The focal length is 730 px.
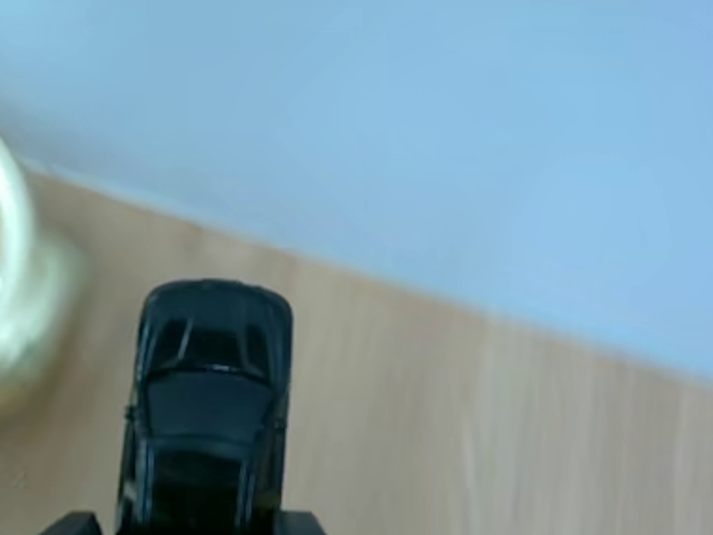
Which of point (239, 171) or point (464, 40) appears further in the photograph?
point (239, 171)

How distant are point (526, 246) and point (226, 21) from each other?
132 millimetres

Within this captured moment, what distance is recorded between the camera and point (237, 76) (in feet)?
0.808

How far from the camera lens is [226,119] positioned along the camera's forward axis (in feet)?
0.870

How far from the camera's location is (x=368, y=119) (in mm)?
247

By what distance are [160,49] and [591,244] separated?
0.163m

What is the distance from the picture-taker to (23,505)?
24.5 centimetres

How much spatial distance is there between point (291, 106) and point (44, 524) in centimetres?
17.1

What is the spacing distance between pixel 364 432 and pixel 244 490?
0.178 metres

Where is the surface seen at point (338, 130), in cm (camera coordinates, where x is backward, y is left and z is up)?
(-25.5, 0.7, 4.6)

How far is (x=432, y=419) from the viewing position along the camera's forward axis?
0.953 feet

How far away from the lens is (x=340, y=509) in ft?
0.867

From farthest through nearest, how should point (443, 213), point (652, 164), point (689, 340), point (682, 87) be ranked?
point (689, 340)
point (443, 213)
point (652, 164)
point (682, 87)

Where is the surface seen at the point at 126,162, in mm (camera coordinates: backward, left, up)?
(-302, 97, 44)

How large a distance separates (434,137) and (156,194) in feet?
0.435

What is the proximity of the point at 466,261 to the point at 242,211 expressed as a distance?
0.094 meters

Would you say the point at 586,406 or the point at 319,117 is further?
the point at 586,406

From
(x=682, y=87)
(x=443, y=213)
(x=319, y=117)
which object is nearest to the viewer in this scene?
(x=682, y=87)

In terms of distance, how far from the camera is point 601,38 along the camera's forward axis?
201mm

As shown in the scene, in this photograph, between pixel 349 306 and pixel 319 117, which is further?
pixel 349 306

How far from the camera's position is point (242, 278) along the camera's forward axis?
0.310 m

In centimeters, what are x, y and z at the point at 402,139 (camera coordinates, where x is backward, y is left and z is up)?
(-25.0, -1.4, 4.2)

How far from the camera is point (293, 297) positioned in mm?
310
